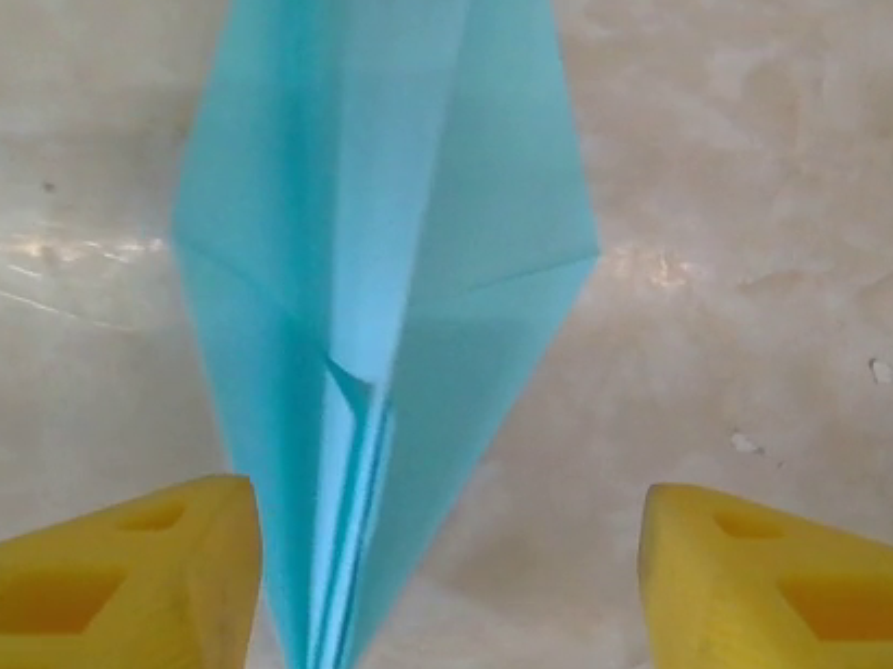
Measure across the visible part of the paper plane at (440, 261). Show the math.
Actual size ≈ 10.7 cm
Edges: (191, 313), (596, 229)
Size in pixels = sqrt((596 - 191)^2 + (313 - 229)^2) = 414 px
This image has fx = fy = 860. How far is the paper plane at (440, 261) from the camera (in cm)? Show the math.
Depth = focal length * actual size / size in pixels = 860 * 10.7 / 414 = 22.2 cm
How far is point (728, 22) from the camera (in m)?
0.244
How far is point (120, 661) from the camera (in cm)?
6.1
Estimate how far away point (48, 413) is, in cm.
19.6
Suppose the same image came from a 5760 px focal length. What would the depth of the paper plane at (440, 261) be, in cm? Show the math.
Depth = focal length * actual size / size in pixels = 5760 * 10.7 / 414 = 148.9 cm
